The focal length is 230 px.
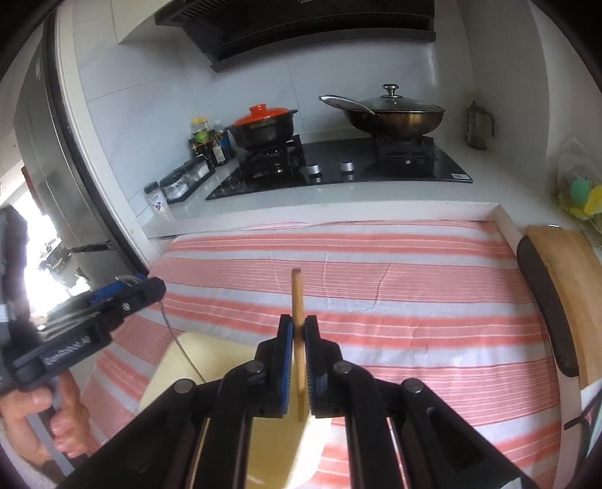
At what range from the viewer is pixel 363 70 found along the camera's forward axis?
2.096 feet

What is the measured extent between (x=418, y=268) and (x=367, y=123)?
39.9cm

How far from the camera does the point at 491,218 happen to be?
1.227 ft

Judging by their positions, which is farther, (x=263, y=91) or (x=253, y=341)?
(x=263, y=91)

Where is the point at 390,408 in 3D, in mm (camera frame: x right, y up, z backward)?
(33, -52, -64)

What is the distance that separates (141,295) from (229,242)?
1.298 ft

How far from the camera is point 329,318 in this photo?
0.330 metres

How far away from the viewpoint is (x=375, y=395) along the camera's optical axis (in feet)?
0.205

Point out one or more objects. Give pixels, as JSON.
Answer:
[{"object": "wooden cutting board", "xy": [560, 286]}, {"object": "thin spoon handle", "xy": [177, 338]}, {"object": "wooden chopstick", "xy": [297, 297]}]

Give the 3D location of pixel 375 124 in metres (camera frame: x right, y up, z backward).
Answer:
(0.199, 0.343, -0.491)

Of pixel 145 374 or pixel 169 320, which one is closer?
pixel 145 374

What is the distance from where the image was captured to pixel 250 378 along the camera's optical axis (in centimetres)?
7.3

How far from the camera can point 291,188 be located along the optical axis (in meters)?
0.560

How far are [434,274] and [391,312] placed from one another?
110 millimetres

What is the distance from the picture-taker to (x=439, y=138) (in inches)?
27.89

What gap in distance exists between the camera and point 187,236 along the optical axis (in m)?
0.604

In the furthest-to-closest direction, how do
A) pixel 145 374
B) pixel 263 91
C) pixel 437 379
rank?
1. pixel 263 91
2. pixel 145 374
3. pixel 437 379

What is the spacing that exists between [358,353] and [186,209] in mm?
616
